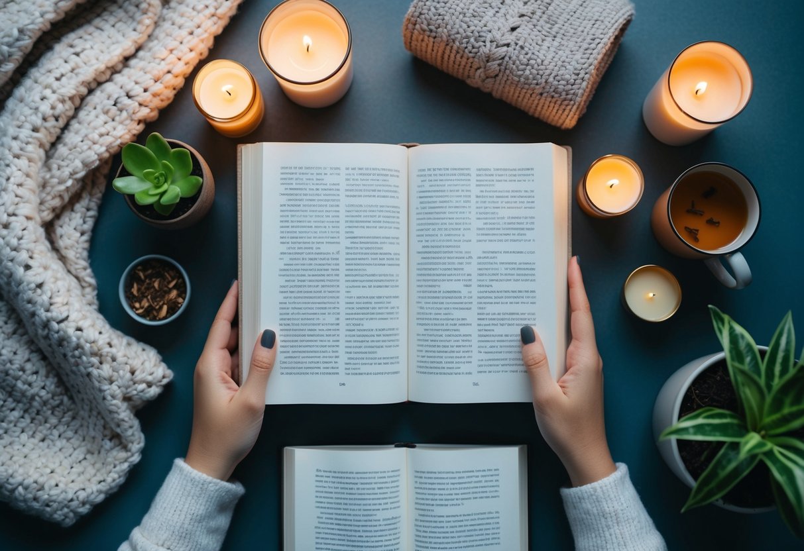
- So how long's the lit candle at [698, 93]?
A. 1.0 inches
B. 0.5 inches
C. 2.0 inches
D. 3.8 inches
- D
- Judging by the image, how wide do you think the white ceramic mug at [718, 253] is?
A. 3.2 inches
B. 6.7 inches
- A
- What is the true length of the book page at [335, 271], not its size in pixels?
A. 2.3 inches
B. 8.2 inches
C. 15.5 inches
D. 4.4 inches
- B
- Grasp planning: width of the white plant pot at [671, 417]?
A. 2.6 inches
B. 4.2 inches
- B
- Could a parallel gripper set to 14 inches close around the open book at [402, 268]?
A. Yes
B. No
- A
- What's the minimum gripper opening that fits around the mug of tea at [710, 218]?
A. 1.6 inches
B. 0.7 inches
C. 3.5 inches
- C
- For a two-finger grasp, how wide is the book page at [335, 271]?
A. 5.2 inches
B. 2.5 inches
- A
